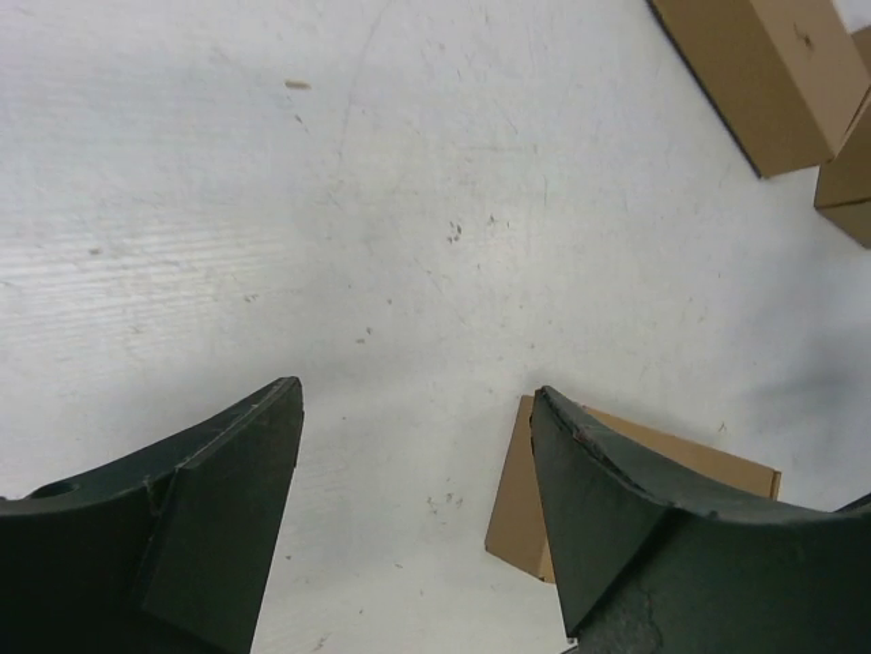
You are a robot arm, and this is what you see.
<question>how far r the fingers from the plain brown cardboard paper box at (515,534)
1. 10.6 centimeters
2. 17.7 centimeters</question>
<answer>2.</answer>
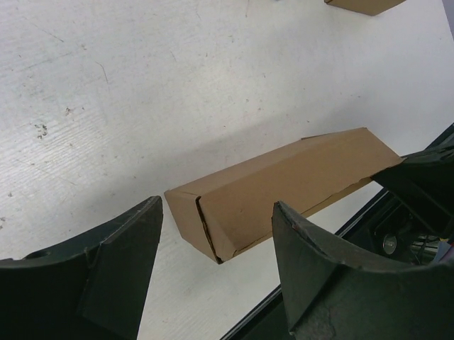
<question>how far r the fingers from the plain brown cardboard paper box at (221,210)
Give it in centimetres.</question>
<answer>3.2 centimeters</answer>
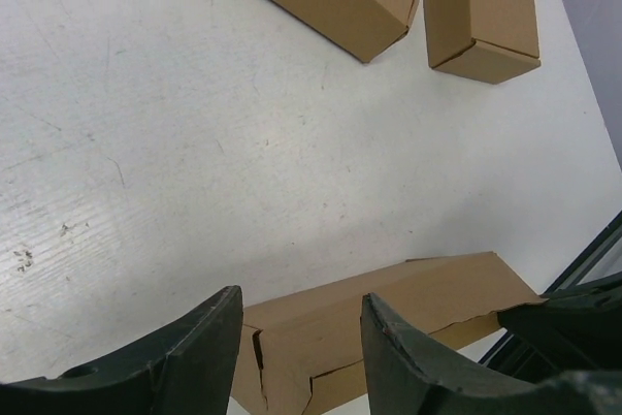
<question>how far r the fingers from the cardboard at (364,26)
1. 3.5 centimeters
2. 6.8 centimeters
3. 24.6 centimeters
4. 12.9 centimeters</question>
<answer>3.</answer>
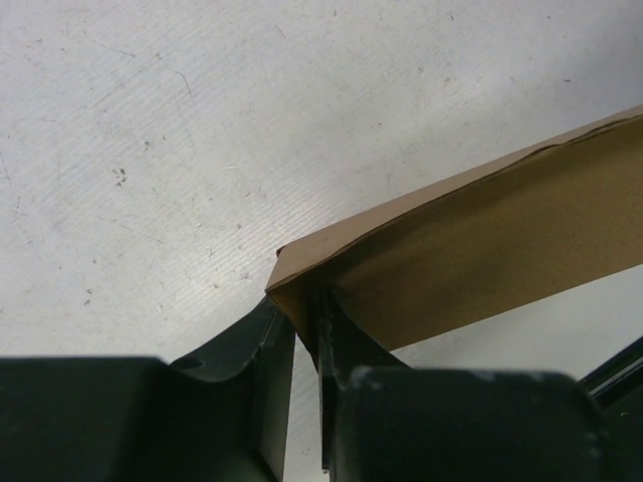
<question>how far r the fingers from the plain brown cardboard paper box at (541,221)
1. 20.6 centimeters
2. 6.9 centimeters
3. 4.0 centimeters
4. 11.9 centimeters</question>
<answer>4.</answer>
